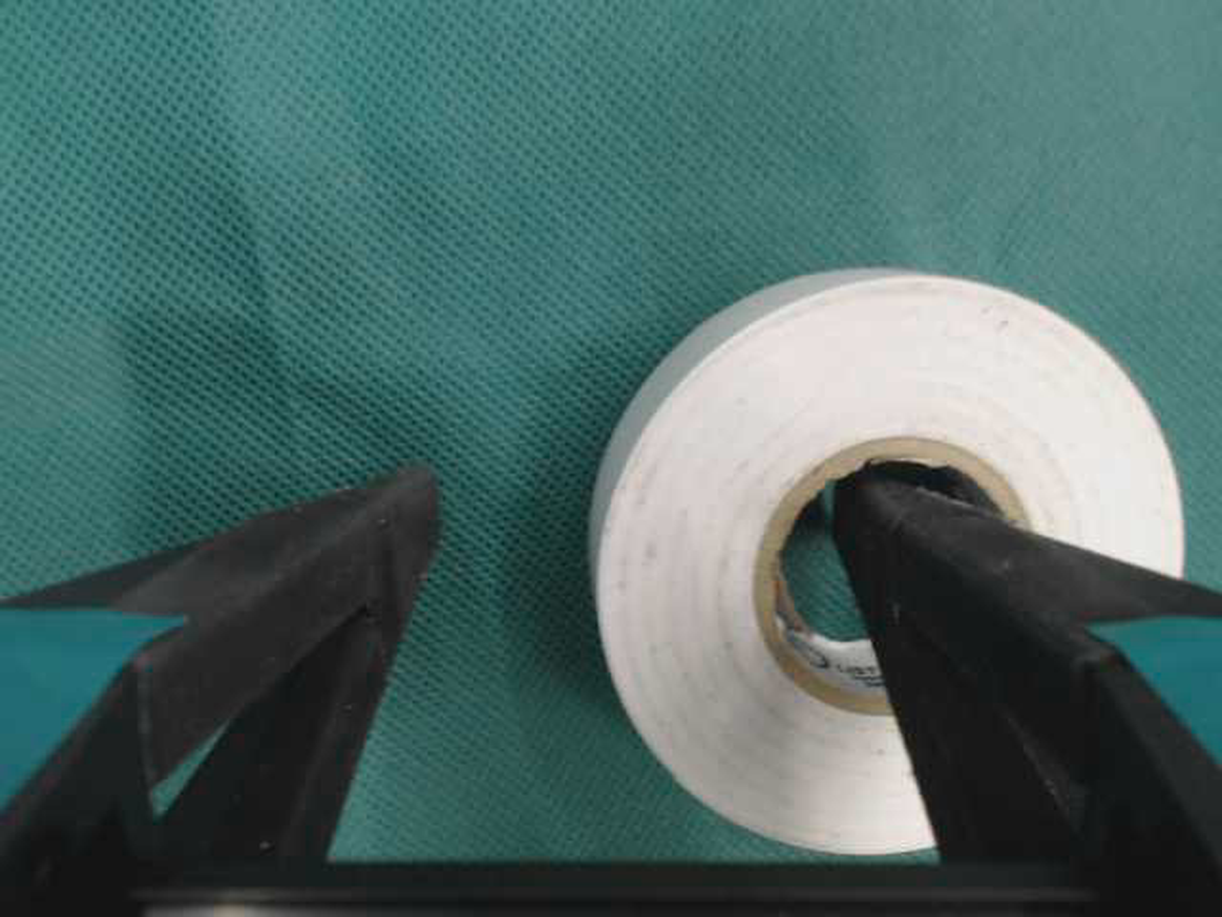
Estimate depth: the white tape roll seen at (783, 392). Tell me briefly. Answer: The camera is separated from the white tape roll seen at (783, 392) by 13.7 cm.
